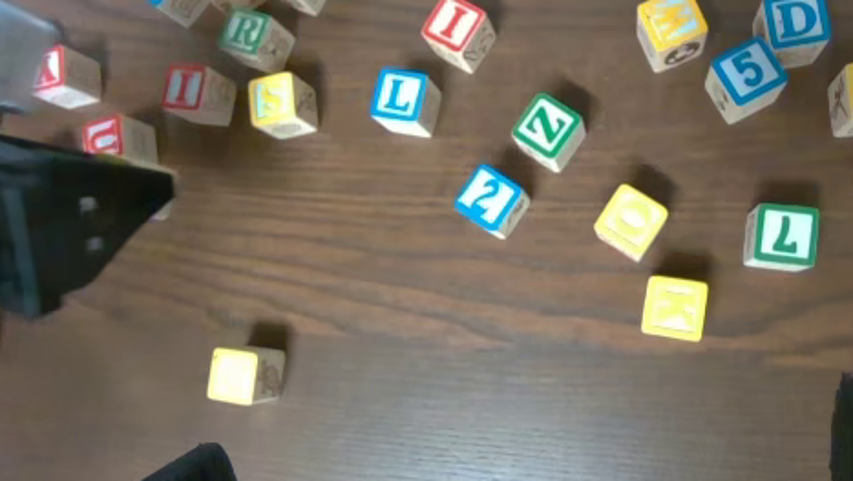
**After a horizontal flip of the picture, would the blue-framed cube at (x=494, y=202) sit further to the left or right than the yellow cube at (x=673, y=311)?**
right

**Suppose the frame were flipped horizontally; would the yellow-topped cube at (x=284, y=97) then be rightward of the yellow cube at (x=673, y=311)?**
yes

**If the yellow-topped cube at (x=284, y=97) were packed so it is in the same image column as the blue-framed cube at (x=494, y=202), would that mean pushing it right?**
yes

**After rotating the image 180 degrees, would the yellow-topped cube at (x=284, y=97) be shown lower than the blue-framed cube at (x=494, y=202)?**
yes

